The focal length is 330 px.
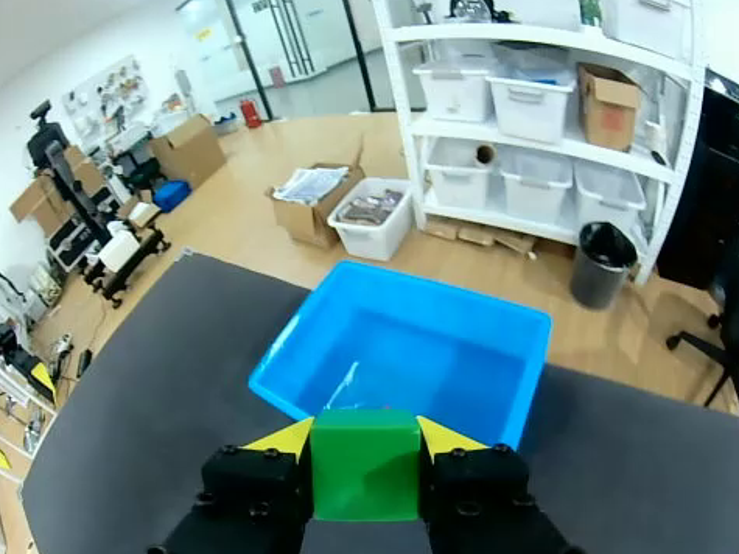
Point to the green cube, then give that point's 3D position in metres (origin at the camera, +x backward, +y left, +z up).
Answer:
[367, 478], at (-0.089, 0.001, -0.062)

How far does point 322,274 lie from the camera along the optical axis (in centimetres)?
152.3

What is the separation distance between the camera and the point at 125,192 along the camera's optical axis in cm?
260.3

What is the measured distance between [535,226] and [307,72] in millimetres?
3097

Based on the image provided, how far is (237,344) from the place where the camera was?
1.306ft

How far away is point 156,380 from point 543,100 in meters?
1.21

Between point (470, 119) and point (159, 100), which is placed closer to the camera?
point (470, 119)

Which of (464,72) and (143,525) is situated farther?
(464,72)

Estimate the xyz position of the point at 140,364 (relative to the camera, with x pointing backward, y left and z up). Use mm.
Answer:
(-406, 355, -127)

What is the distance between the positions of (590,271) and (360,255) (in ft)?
3.35

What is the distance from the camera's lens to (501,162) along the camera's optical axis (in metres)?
1.22

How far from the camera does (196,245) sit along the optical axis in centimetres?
199.4

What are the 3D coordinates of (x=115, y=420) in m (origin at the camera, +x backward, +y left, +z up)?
(-0.341, 0.376, -0.200)

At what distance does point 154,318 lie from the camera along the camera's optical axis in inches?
18.57

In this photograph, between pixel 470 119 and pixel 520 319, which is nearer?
pixel 520 319

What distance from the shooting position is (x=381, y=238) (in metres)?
1.43

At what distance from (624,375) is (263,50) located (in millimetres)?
4257

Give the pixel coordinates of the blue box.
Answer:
[512,405]

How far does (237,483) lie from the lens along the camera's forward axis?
0.216ft
